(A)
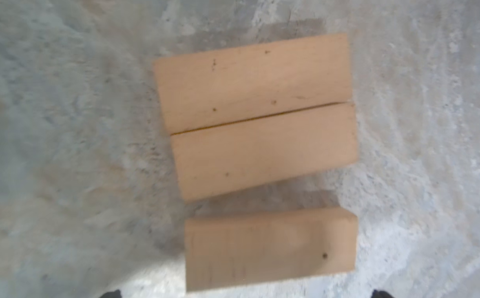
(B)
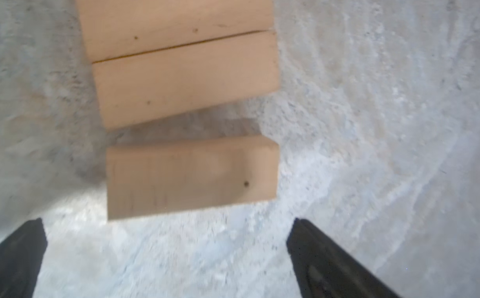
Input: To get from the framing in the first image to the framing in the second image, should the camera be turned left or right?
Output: right
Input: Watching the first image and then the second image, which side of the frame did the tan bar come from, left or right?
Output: right
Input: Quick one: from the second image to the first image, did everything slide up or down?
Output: down
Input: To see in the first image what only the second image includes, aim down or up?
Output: down
